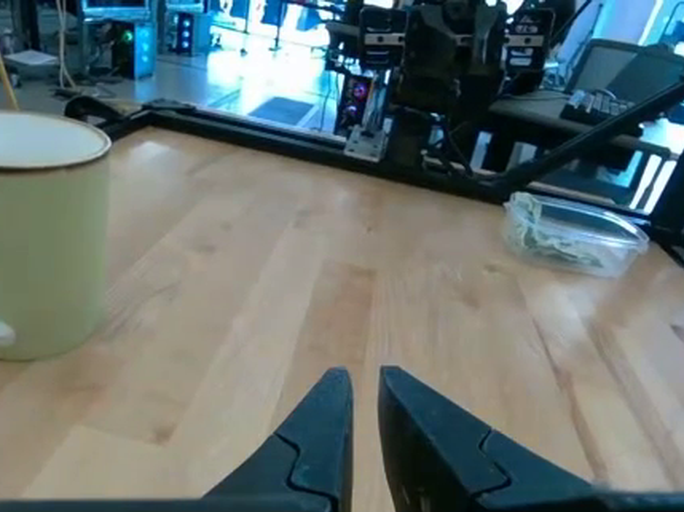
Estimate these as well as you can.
pre-approach TCP alignment for the mug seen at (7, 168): 6 inches to the left, then 1 inch up
end effector to the mug axial: 6 inches
